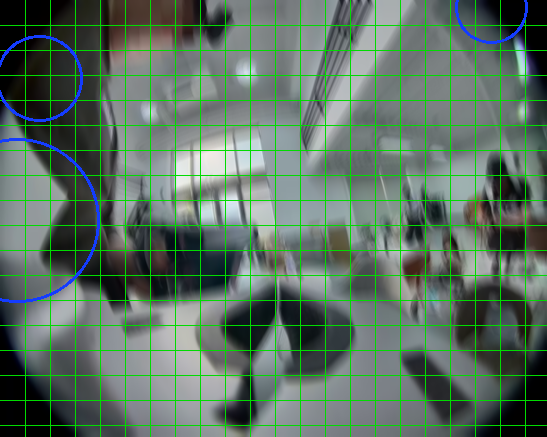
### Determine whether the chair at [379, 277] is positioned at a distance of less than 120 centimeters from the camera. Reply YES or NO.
YES

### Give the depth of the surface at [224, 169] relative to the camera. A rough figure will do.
392 centimeters

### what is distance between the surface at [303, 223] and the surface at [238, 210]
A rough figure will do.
199 centimeters

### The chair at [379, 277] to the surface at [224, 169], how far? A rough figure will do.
451 centimeters

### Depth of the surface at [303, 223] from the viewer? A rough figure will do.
357 centimeters

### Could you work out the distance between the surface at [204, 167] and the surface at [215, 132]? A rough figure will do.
126 centimeters

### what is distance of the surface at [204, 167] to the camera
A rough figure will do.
391 centimeters

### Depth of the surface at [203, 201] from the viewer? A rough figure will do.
384 centimeters

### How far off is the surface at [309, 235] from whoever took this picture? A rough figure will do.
346 centimeters

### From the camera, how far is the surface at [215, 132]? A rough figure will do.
367 centimeters

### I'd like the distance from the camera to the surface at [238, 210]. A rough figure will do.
386 centimeters

